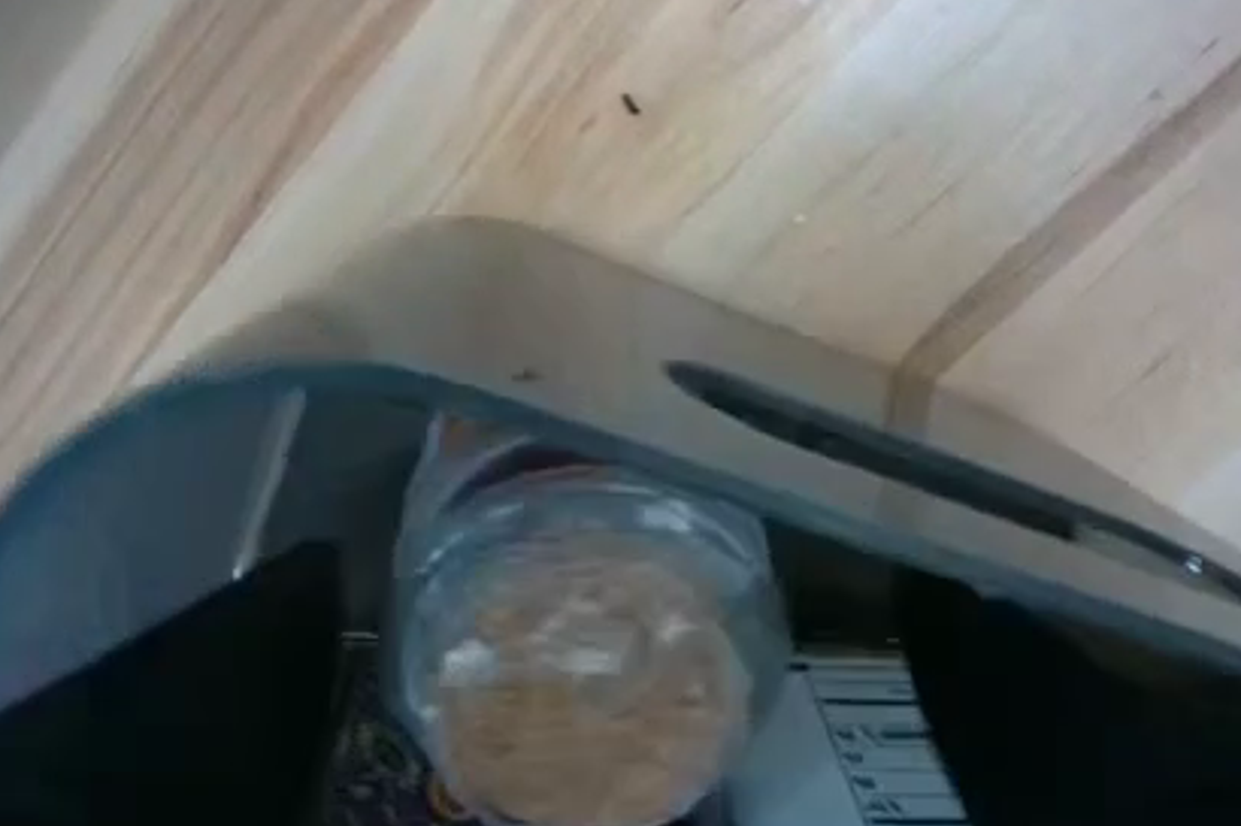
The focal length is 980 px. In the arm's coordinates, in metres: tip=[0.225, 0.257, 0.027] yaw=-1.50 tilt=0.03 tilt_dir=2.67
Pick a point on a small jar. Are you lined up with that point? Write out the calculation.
Small jar: pixel (579, 645)
Where the gripper would land: (623, 576)
Gap right in the image ≈ -0.005 m
Gap up in the image ≈ 0.010 m (as if seen from straight overhead; perspective puts the point's pixel below the landing spot)
Image right, in the arm's axes = (cos(yaw), sin(yaw)) = (cos(-1.50), sin(-1.50)) = (0.071, -0.997)
Image up, in the arm's axes = (-sin(yaw), cos(yaw)) = (0.997, 0.071)
Move = gap right * image right + gap up * image up = -0.005 * (0.071, -0.997) + 0.010 * (0.997, 0.071) = (0.010, 0.006) m
New position = tip + move = (0.225, 0.257) + (0.010, 0.006) = (0.235, 0.263) m
Distance to move = sqrt(0.010^2 + 0.006^2) = 0.012 m
Lined up (within 0.02 m)? 0.012 < 0.02, so yes
